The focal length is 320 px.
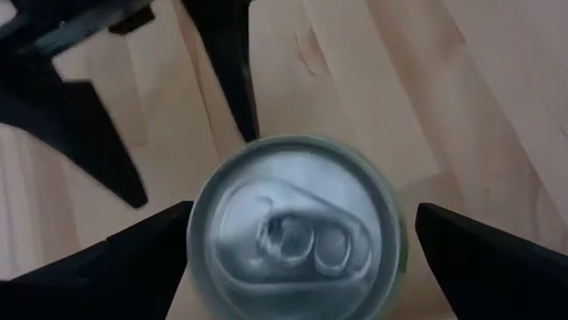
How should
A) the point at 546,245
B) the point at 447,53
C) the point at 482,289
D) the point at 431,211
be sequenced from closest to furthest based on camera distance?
the point at 482,289
the point at 431,211
the point at 546,245
the point at 447,53

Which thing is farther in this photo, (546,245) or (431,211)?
(546,245)

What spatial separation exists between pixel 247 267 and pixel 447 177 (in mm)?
161

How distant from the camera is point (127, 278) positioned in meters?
0.07

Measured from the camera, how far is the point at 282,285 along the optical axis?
8.1 centimetres

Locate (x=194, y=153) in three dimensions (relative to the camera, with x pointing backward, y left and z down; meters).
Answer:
(-0.222, 0.064, -0.005)

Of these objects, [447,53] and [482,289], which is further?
[447,53]

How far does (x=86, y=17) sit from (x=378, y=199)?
0.444 feet

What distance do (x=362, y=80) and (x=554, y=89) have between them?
4.77 inches

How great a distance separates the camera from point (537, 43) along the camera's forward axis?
0.689ft

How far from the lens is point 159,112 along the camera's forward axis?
233 mm

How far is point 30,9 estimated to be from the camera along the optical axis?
0.12 meters

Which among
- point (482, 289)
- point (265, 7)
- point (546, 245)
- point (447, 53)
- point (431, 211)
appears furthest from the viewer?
point (265, 7)

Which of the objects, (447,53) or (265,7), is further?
(265,7)

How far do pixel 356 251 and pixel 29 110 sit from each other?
0.462 feet

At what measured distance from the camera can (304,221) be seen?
0.271ft

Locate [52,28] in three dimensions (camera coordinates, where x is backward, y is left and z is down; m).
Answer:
(-0.126, 0.094, -0.053)

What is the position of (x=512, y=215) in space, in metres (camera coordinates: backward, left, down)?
(-0.188, -0.137, 0.033)

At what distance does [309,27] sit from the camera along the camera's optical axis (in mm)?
234

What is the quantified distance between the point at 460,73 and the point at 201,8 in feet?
0.58

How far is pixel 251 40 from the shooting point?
238 millimetres

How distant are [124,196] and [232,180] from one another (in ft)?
0.29

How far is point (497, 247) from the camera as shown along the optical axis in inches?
2.90
